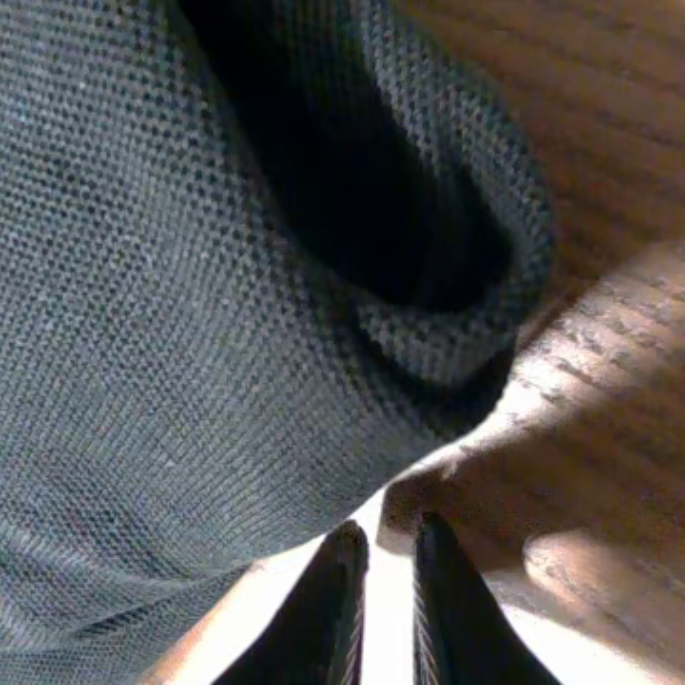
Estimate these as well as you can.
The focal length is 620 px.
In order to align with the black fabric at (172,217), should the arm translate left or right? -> left
